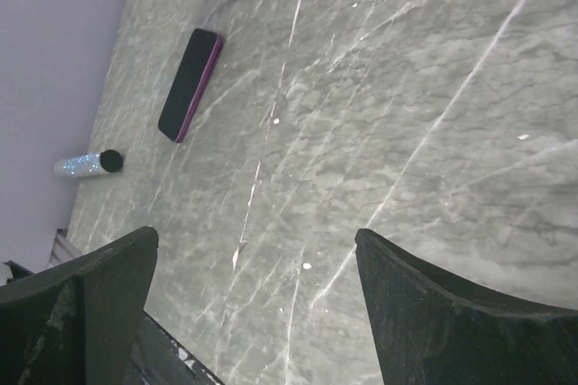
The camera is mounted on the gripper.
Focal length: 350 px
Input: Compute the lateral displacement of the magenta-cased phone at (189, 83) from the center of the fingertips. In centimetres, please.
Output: Best guess: 9.6 cm to the left.
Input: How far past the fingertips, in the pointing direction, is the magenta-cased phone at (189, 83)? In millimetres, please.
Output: Roughly 313 mm.
